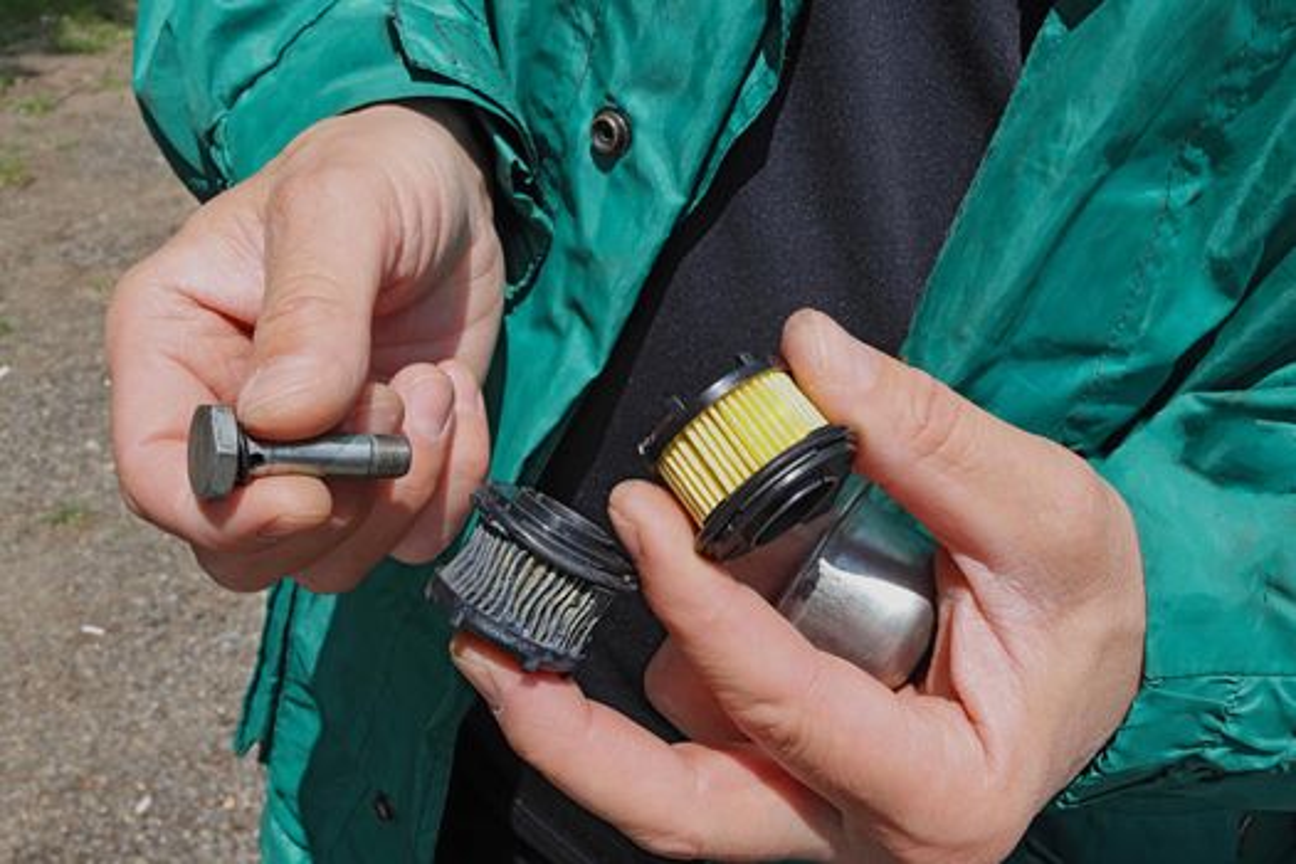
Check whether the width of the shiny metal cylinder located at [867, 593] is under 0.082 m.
yes
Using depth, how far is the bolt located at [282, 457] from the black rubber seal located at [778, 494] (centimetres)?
Just about 10.7 cm.
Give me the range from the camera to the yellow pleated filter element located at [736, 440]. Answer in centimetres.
It's about 46.0 cm away.
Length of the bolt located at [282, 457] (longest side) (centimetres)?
Roughly 4.6 cm at its longest.
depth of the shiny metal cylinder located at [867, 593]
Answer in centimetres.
About 48.5 cm.
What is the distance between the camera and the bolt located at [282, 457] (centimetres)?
47.4 cm from the camera.
